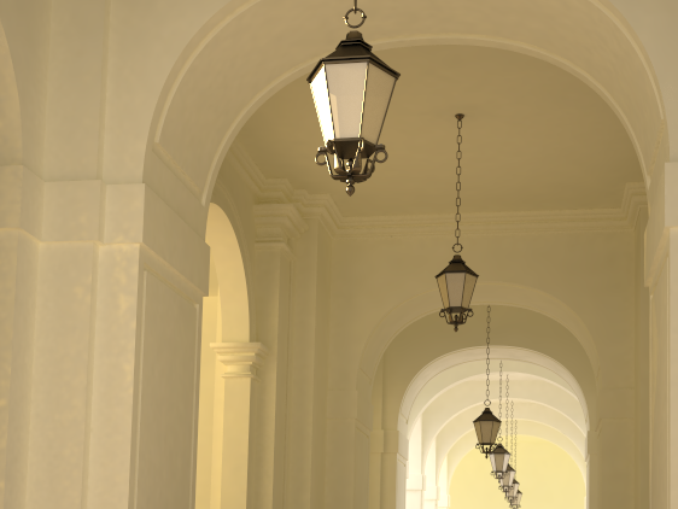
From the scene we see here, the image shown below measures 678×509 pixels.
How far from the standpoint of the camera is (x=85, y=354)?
736cm

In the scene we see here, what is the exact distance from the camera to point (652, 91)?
7493mm

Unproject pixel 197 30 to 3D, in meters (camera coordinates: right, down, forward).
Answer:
(-1.00, -1.54, 8.01)

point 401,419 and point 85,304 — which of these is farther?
point 401,419

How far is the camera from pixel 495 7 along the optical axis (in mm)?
8471

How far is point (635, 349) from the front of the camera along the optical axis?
1497 cm

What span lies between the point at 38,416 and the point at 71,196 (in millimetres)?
1564

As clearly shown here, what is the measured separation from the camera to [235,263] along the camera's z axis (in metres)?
13.8

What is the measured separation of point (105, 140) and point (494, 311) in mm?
13314

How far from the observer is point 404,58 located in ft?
37.9

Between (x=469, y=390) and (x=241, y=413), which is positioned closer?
(x=241, y=413)

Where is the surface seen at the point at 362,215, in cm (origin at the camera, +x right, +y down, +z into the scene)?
(35, -55, 1622)

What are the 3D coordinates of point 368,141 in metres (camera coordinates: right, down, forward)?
(0.16, -0.57, 5.75)

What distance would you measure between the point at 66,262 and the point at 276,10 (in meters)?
2.46

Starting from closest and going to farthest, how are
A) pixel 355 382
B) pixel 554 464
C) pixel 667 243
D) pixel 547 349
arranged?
1. pixel 667 243
2. pixel 355 382
3. pixel 547 349
4. pixel 554 464

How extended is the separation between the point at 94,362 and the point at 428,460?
25838mm

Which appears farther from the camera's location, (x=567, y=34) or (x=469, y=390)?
(x=469, y=390)

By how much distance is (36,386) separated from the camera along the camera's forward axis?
7367 mm

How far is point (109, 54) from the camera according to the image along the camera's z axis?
319 inches

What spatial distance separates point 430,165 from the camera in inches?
562

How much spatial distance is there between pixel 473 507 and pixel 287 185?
2855 centimetres

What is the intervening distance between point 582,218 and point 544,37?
24.4 feet

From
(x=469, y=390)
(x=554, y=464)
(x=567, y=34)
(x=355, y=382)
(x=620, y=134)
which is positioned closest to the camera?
(x=567, y=34)
